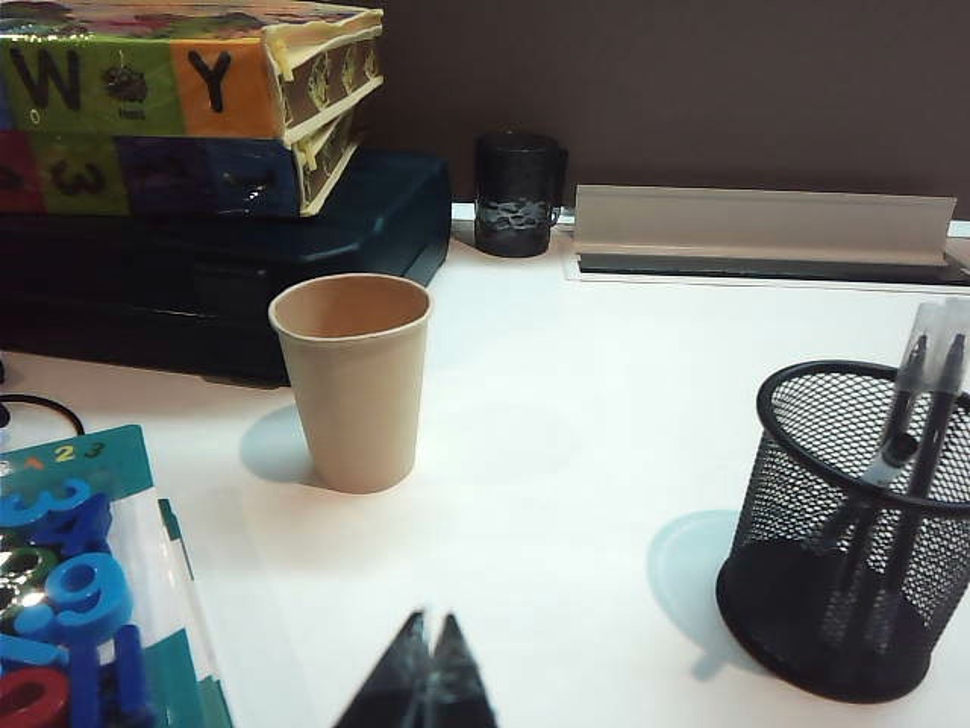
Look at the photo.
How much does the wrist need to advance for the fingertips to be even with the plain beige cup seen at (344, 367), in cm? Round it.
20 cm

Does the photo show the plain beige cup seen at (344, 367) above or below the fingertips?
above

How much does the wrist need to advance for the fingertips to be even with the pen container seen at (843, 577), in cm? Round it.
11 cm

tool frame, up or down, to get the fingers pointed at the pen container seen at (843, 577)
down

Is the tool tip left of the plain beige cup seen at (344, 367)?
nope

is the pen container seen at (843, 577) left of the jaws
nope

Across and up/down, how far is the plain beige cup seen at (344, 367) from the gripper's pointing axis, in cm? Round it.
6 cm to the left and 7 cm down

